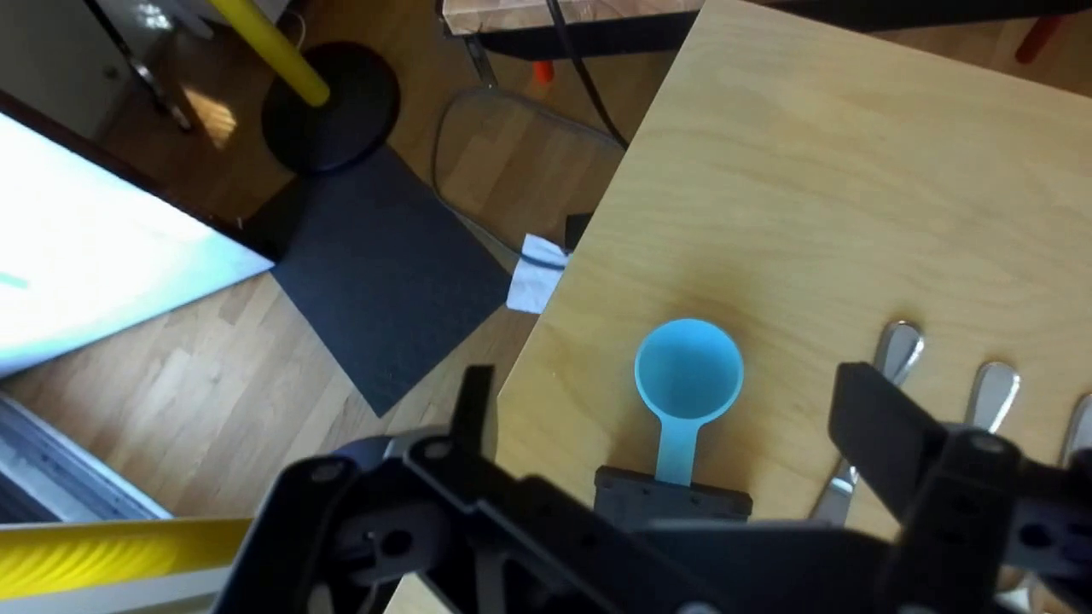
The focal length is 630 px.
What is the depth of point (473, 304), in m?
1.315
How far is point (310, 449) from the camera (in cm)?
132.2
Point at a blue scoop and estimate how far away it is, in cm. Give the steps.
Location: (688, 365)
Edge pixels: (634, 374), (715, 418)
Apparent size = sqrt((715 - 634)^2 + (418 - 374)^2) = 92 px
True size: about 5.9 cm
Depth = focal length * true size / apparent size = 630 * 5.9 / 92 = 40.4 cm
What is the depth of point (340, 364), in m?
1.347
